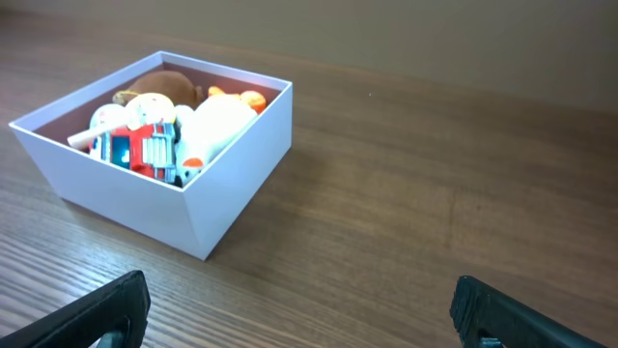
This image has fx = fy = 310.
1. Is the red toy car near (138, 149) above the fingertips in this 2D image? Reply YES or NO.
YES
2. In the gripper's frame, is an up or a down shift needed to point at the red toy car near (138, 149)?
down
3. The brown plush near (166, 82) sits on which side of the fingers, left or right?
left
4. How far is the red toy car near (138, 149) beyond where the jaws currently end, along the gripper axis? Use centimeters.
about 18.0 centimeters
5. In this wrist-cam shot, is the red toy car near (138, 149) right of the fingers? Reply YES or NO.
NO
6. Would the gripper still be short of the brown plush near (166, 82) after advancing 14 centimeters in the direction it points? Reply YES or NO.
YES
